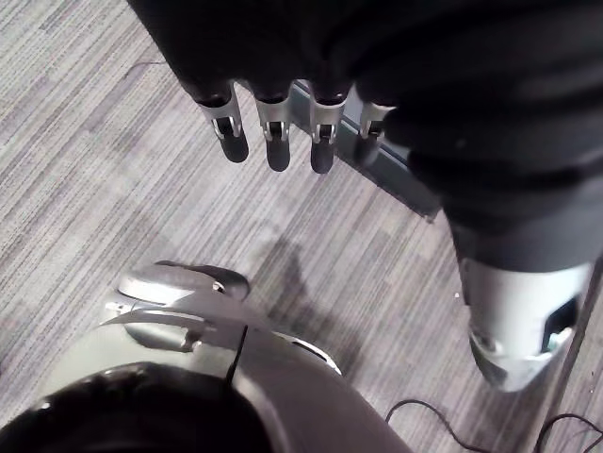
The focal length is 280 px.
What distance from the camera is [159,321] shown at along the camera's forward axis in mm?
158

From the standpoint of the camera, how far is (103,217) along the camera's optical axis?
534 mm

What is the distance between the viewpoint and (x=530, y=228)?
6.6cm

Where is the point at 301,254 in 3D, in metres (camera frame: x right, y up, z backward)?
(-0.017, -0.041, -0.608)

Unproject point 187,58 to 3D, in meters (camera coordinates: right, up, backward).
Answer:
(-0.034, 0.049, -0.079)

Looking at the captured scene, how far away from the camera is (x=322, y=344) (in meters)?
0.60

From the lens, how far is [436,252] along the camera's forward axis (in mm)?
665

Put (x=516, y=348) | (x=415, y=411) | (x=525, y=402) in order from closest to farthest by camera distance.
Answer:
(x=516, y=348) < (x=415, y=411) < (x=525, y=402)

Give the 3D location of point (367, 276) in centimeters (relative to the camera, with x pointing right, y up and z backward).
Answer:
(12.9, -9.1, -63.2)

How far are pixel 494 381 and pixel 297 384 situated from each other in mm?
91

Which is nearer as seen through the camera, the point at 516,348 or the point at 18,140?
the point at 516,348

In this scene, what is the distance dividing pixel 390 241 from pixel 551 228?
1.958 ft

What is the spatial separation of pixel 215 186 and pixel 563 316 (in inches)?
22.60

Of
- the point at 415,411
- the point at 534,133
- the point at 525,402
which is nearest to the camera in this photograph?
the point at 534,133

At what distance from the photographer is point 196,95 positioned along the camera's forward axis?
10.3 cm

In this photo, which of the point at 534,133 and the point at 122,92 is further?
the point at 122,92

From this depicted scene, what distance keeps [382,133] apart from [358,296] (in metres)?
0.52

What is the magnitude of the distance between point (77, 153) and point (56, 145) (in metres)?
0.04

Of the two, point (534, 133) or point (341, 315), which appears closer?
point (534, 133)

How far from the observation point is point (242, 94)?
59.7cm

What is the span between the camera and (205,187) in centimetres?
57.3

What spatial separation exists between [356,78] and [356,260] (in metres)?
0.57

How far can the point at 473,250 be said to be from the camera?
0.260 feet
